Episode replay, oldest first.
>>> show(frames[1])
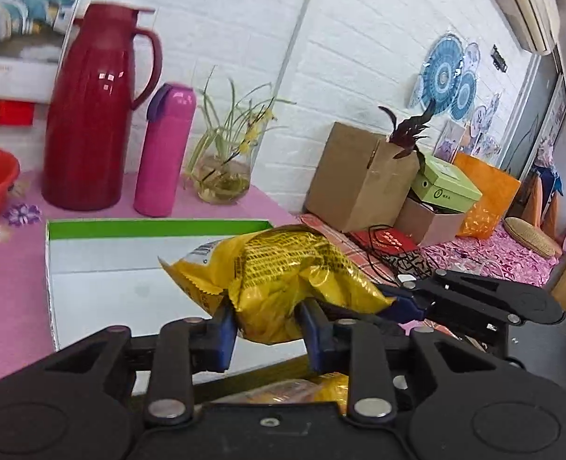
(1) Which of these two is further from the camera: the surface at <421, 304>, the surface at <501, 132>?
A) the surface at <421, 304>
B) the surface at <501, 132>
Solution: B)
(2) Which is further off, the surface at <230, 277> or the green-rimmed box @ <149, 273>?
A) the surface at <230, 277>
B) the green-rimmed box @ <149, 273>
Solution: B)
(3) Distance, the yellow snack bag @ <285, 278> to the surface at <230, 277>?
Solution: 2.3 centimeters
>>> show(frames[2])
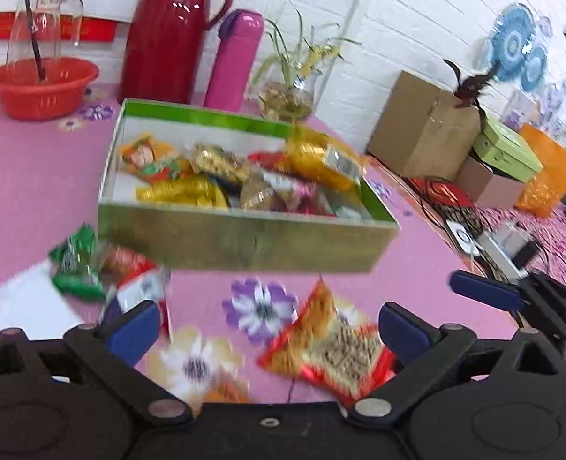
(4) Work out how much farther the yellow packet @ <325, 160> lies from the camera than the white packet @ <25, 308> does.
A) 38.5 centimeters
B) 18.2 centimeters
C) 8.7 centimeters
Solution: B)
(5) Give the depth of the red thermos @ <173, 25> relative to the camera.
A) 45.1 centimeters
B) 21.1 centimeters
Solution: A)
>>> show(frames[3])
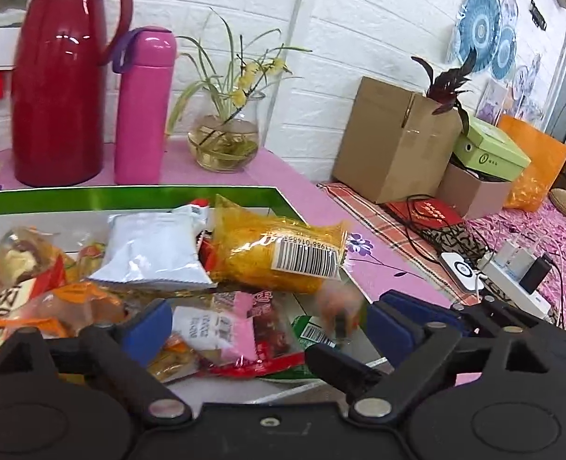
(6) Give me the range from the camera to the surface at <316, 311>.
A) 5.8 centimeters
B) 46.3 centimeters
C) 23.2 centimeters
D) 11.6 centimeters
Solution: C)
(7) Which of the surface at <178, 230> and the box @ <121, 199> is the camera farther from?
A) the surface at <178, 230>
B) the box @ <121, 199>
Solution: B)
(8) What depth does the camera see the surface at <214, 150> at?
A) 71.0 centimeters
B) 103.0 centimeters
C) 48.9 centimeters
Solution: C)
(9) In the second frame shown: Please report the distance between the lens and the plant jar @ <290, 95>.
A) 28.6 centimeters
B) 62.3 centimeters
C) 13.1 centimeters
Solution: B)
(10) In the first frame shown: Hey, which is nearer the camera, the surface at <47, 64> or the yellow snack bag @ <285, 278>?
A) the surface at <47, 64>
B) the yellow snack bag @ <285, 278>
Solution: B)
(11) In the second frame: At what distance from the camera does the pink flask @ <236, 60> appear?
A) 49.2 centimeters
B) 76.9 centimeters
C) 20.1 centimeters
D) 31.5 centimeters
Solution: A)
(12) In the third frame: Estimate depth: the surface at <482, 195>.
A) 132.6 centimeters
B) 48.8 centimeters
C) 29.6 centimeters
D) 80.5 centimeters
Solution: D)
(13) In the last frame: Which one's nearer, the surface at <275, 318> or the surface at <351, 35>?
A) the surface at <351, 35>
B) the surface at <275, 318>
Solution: B)
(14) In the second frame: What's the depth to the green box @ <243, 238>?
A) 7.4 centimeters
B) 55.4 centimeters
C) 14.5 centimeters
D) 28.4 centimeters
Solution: D)
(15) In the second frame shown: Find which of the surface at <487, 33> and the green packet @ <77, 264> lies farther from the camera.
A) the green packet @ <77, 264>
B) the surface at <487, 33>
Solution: B)
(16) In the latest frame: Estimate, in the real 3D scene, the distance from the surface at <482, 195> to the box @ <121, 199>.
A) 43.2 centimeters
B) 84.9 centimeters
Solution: B)
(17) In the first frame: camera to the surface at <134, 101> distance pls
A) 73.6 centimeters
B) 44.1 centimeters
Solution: B)
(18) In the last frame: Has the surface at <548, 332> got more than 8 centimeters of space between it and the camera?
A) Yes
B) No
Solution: A)
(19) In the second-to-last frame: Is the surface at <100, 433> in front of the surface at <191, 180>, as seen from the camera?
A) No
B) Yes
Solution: B)
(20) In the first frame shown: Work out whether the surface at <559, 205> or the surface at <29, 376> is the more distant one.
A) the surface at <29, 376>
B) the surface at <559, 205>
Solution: B)
